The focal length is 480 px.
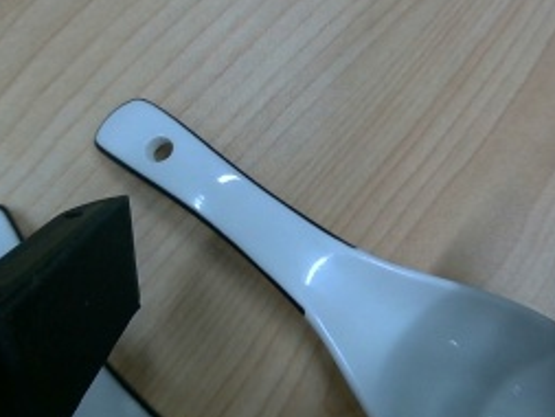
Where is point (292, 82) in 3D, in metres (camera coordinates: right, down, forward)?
(0.004, -0.034, 0.129)

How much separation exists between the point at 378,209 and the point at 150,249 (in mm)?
57

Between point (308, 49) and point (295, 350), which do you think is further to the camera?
point (308, 49)

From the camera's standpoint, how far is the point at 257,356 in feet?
0.36

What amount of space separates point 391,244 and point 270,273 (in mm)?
33

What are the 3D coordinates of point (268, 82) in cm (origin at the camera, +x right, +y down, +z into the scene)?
(-0.2, -3.4, 12.9)

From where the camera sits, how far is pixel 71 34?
0.13m

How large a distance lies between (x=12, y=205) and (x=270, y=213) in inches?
2.51

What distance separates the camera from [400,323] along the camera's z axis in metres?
0.10

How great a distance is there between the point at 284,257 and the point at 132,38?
7.6 centimetres

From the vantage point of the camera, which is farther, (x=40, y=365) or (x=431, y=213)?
(x=431, y=213)

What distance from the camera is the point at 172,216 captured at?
11.8cm

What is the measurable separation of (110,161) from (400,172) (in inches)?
2.90

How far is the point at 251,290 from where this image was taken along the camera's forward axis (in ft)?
0.37

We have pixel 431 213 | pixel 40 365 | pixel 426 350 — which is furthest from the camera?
pixel 431 213

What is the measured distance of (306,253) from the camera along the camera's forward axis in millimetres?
104

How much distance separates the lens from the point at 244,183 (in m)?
0.11

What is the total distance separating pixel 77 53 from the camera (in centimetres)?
13.0

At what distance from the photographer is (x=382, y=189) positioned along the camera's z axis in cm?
12.1

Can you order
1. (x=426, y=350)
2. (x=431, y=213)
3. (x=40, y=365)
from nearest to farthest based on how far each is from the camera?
(x=40, y=365) < (x=426, y=350) < (x=431, y=213)

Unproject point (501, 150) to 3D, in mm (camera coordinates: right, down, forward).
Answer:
(60, -16, 124)

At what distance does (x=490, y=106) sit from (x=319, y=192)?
5.4cm
